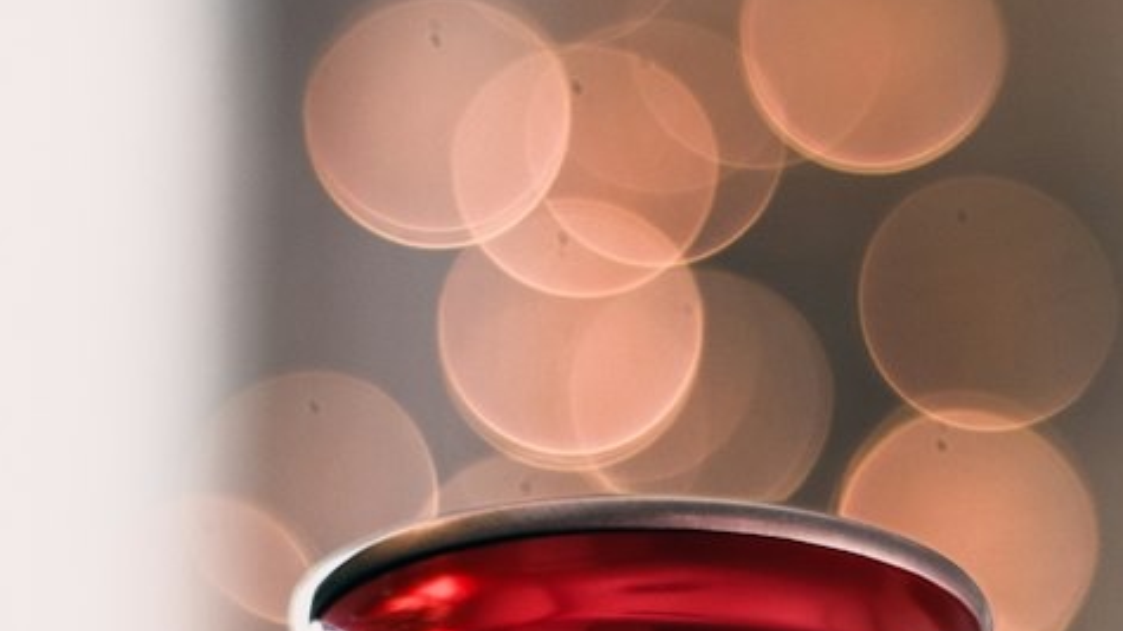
true distance the can top at pixel (646, 518) to the surface at (604, 558): 0.2 inches.
distance from camera to the can top at pixel (646, 518): 18.7 inches.
estimated depth of the surface at (800, 592): 18.8 inches.
